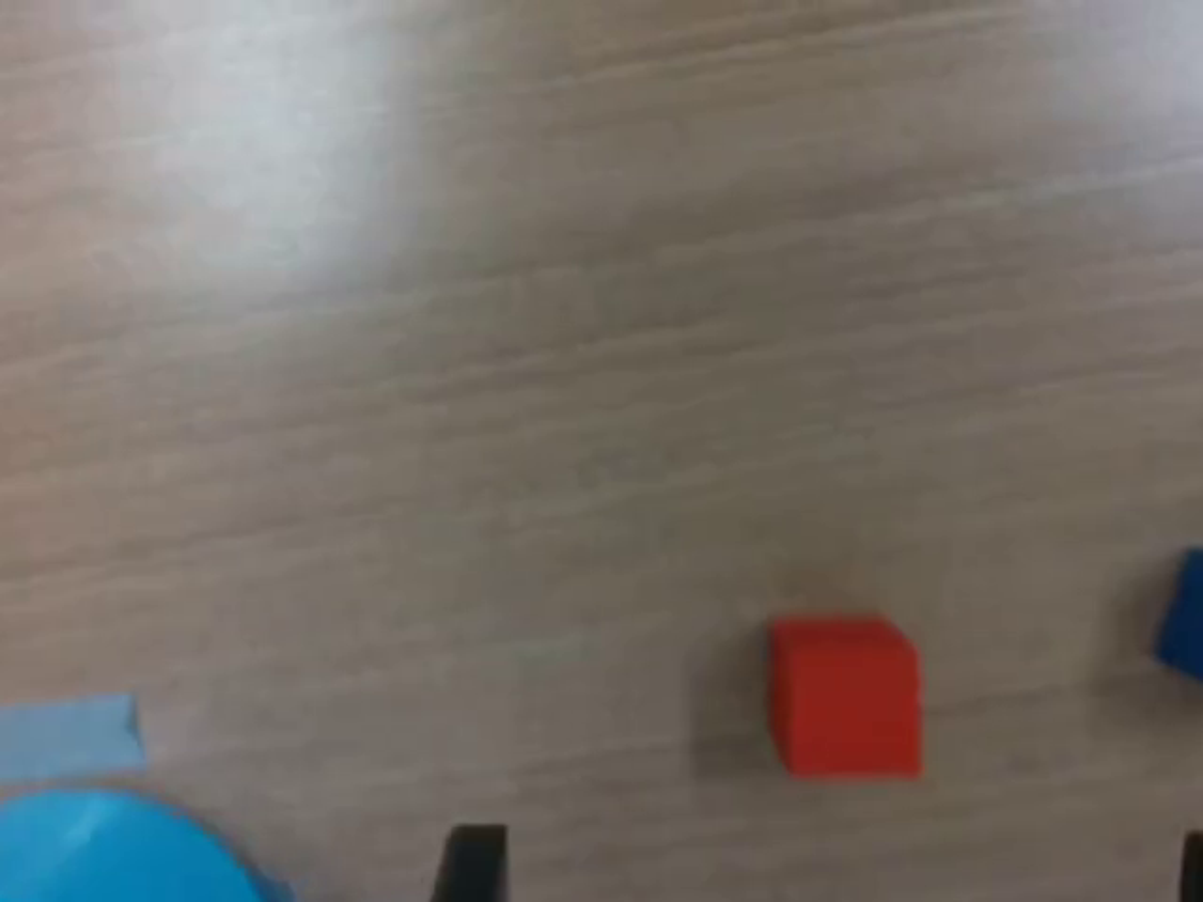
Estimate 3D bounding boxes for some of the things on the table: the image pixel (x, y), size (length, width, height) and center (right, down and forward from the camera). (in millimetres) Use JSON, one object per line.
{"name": "red cube", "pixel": [844, 690], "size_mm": [26, 26, 31], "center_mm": [47, 48, 232]}

